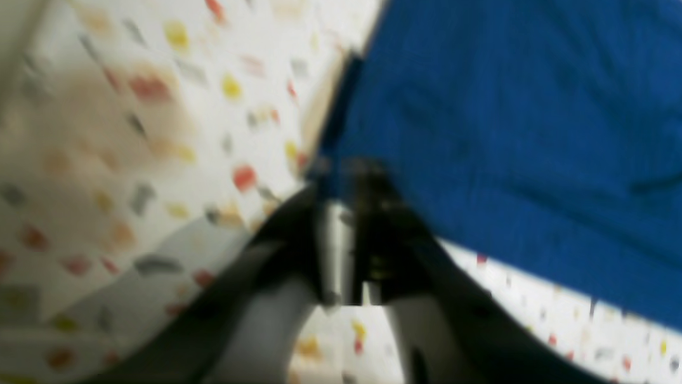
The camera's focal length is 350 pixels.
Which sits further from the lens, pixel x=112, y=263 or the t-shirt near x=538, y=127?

the t-shirt near x=538, y=127

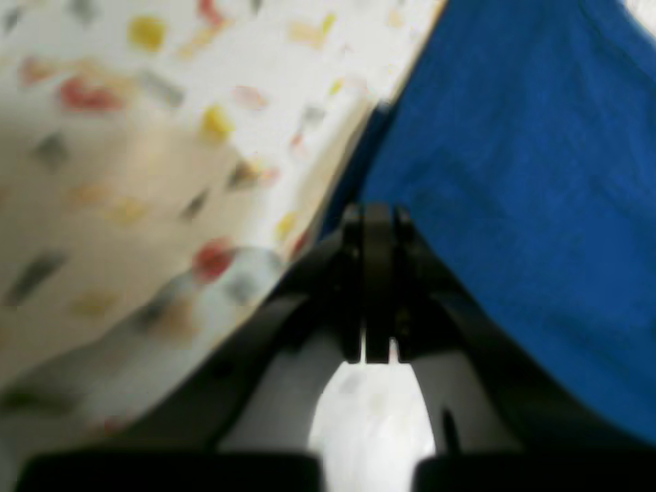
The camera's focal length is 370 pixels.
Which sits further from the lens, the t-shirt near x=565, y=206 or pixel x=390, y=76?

the t-shirt near x=565, y=206

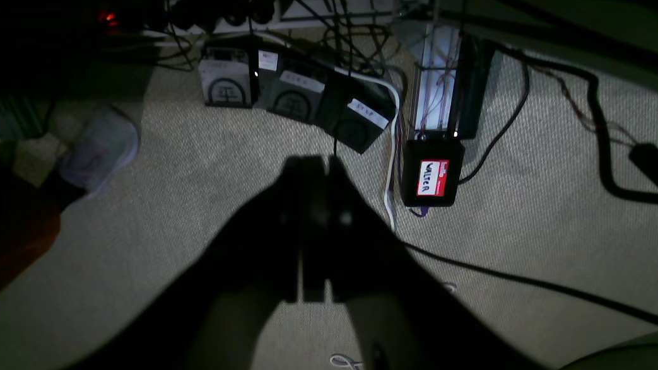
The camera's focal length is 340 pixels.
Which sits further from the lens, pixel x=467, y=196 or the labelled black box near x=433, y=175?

pixel x=467, y=196

